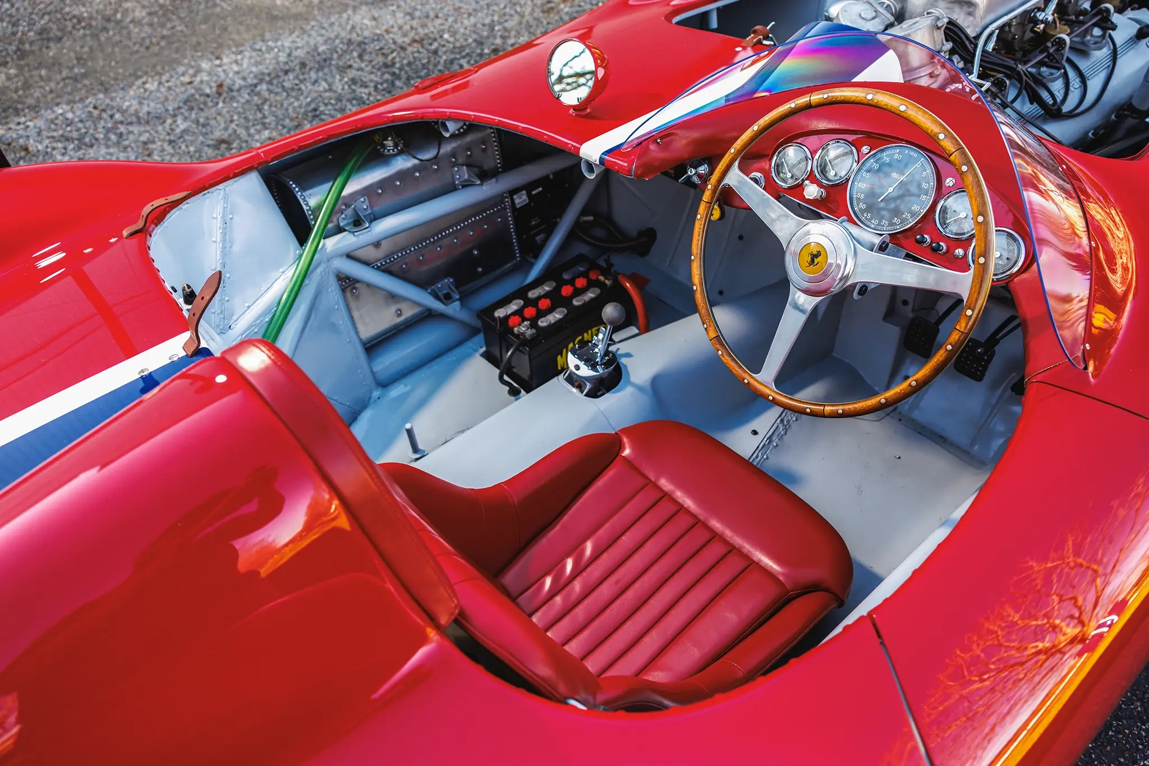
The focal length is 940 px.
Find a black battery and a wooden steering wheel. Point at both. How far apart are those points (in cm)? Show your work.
Black battery: at (549, 319), depth: about 156.4 cm
Wooden steering wheel: at (842, 257), depth: about 105.6 cm
Difference across the image: about 34.3 cm
Depth difference = 156.4 - 105.6 = 50.8 cm
Distance = sqrt(difference across the image^2 + depth difference^2) = sqrt(34.3^2 + 50.8^2) = 61.3 cm
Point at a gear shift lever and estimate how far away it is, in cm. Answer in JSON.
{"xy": [595, 358], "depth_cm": 141.4}
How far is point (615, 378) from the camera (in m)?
1.442
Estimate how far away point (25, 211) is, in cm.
132.2
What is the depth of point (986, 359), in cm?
136.6
